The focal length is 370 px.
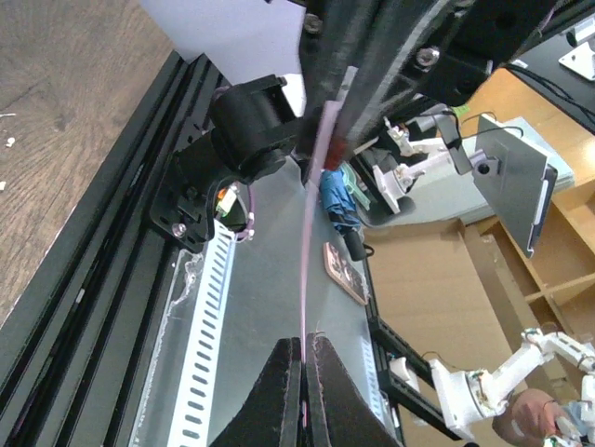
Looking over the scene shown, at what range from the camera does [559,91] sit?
2.065 ft

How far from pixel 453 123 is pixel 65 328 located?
71.6 cm

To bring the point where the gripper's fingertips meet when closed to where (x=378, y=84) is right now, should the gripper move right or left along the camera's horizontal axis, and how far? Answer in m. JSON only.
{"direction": "right", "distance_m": 0.017}

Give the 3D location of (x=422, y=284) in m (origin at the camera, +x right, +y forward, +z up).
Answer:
(1.030, 3.088, -0.489)

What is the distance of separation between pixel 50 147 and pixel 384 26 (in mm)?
315

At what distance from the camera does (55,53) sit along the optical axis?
0.348m

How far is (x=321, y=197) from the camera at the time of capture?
0.801 m

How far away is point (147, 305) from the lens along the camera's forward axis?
313 mm

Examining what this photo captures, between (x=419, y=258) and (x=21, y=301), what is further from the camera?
(x=419, y=258)

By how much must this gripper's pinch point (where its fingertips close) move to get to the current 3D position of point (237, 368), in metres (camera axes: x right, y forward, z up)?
(-0.065, 0.270, -0.107)

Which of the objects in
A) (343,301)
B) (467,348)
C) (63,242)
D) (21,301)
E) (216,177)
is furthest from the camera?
(467,348)

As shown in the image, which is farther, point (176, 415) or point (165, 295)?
point (165, 295)

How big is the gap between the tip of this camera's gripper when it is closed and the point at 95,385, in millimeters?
219

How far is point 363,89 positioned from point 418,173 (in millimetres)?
1340

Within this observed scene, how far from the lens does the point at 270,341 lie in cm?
42.9

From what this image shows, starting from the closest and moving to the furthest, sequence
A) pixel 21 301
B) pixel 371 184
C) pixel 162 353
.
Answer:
1. pixel 21 301
2. pixel 162 353
3. pixel 371 184

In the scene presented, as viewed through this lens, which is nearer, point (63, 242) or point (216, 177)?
point (63, 242)

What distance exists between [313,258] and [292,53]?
36.5cm

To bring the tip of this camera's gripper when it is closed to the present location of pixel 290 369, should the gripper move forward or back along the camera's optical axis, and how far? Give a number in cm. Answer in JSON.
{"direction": "back", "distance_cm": 1.9}

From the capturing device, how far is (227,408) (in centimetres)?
33.1

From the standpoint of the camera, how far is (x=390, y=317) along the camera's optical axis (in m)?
3.003

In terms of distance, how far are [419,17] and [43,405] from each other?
27.7 centimetres

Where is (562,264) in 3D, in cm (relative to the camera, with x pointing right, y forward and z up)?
(215.6, 296.7, -31.4)

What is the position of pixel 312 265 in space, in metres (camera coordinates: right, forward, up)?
(0.020, 0.620, -0.066)

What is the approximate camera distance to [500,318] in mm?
2855

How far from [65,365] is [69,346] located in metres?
0.013

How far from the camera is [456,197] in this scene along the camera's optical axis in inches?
120.17
